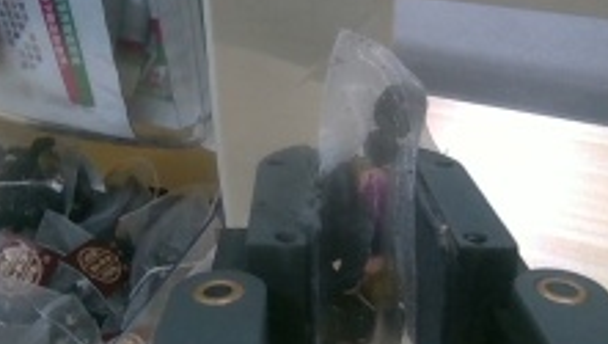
**Question:** The point at [251, 177] — depth? (in centimeters)
**Answer:** 17.4

**Question:** Which has more distance from the camera: the point at [31, 298] or the point at [606, 207]?
**Answer:** point at [606, 207]

**Question:** How much distance lies between the point at [281, 9] and the point at [524, 70], point to point? (in centimeters)
**Answer:** 174.9

**Question:** Which one's further back, the point at [281, 9] or the point at [557, 136]?
**Answer:** point at [557, 136]

**Question:** how far is the point at [557, 136] from the point at [606, 207] in real life
(in centimeters)
**Answer:** 7.0

**Question:** How far away does the point at [477, 130] sit from the point where this was shot? (in centimeters)
**Answer:** 36.5

**Question:** distance camera the point at [524, 70]
(in centimeters)
**Answer:** 176.9

